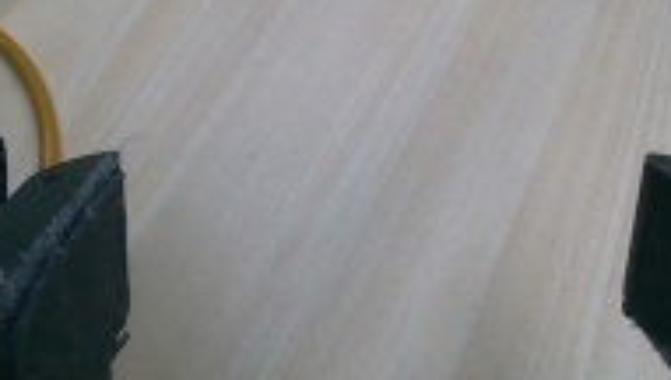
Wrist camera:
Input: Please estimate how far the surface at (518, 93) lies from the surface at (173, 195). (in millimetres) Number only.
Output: 91
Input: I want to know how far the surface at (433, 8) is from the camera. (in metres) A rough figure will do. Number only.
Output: 0.21
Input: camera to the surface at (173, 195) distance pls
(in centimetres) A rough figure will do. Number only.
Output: 19
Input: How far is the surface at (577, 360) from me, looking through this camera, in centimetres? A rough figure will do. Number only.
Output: 16
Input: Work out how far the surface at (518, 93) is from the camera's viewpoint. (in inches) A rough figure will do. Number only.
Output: 8
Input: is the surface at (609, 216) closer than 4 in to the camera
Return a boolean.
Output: false
